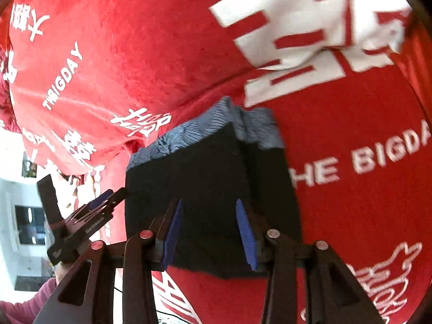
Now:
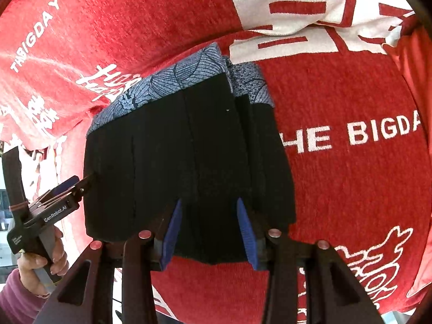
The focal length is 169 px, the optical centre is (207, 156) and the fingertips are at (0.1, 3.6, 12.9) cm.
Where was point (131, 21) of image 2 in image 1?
[153, 73]
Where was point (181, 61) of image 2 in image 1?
[201, 115]
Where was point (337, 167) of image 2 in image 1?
[344, 196]
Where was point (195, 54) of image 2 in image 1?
[211, 108]
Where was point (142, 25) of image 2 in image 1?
[164, 76]
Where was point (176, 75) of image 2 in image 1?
[198, 127]
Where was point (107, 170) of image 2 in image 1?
[148, 202]
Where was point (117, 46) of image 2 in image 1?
[144, 94]
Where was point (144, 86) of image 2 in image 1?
[177, 135]
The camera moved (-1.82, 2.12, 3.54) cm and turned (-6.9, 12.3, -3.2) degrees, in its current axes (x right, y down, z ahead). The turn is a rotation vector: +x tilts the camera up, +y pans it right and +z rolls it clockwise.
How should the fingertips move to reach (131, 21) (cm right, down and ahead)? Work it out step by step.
In image 1: (153, 73)
Lens distortion: too large to triangulate
Depth by eye ≈ 15.4 cm
Right of the camera ≈ -10.2 cm
Down from the camera ≈ -18.2 cm
Offset = (right, down, depth) - fingertips = (-10.2, -18.2, 15.4) - (0.1, 3.6, 12.9) = (-10.3, -21.8, 2.5) cm
Between the fingers? no
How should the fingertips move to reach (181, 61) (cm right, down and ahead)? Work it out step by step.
In image 1: (201, 115)
Lens distortion: too large to triangulate
Depth by eye ≈ 14.3 cm
Right of the camera ≈ -2.5 cm
Down from the camera ≈ -9.2 cm
Offset = (right, down, depth) - fingertips = (-2.5, -9.2, 14.3) - (0.1, 3.6, 12.9) = (-2.6, -12.8, 1.4) cm
Between the fingers? no
